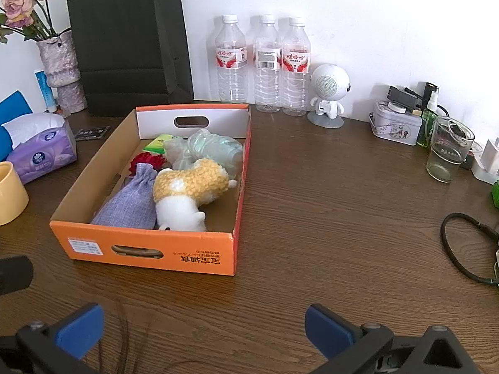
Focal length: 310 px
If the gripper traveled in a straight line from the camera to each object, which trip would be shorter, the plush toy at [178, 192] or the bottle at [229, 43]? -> the plush toy
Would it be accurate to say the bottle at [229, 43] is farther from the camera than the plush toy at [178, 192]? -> yes
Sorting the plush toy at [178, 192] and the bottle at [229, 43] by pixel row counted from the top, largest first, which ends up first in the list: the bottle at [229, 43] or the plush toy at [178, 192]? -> the plush toy
